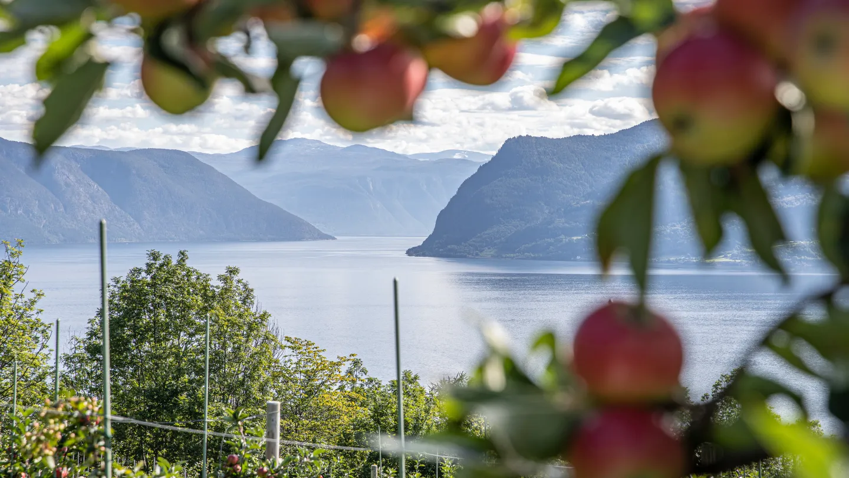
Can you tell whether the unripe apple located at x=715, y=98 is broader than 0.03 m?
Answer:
yes
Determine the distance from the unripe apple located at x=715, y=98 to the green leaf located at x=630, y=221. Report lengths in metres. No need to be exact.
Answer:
0.08 m
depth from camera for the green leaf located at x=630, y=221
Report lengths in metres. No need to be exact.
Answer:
0.64 m
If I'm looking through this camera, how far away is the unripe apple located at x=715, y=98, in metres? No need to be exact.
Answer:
0.64 m
